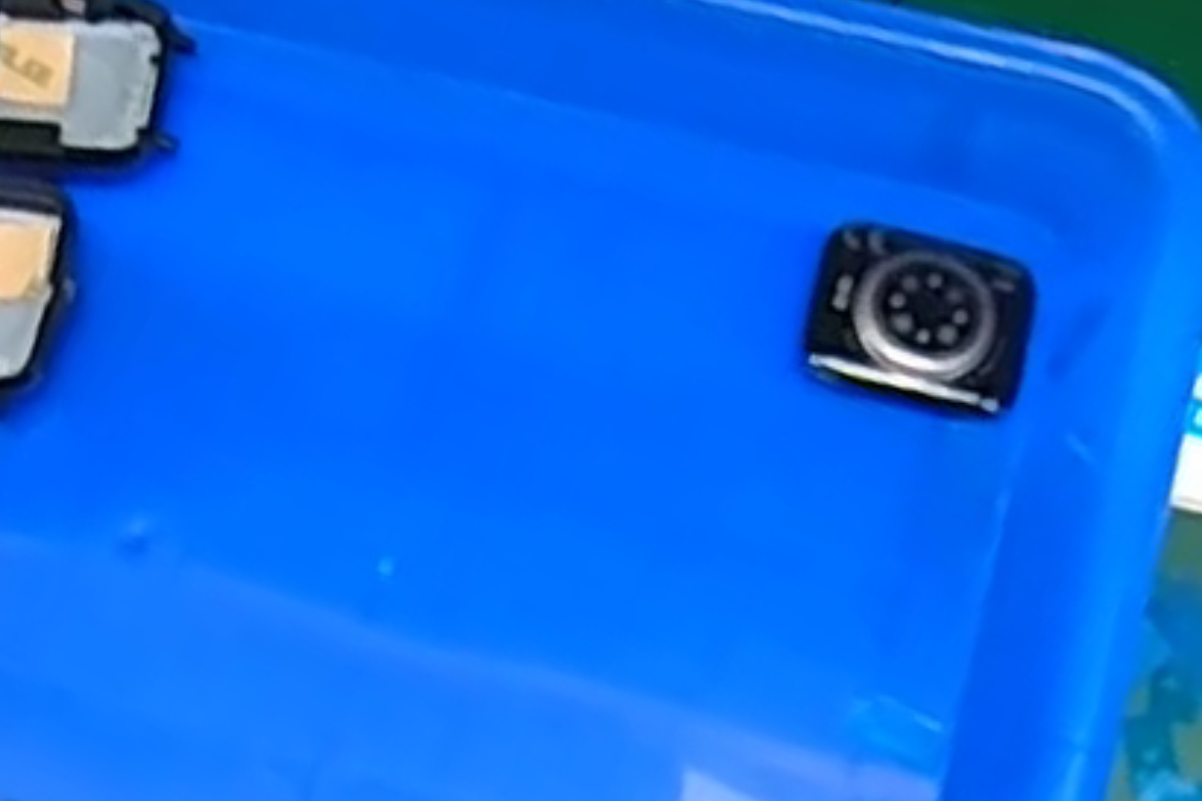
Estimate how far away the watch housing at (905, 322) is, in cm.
33.6
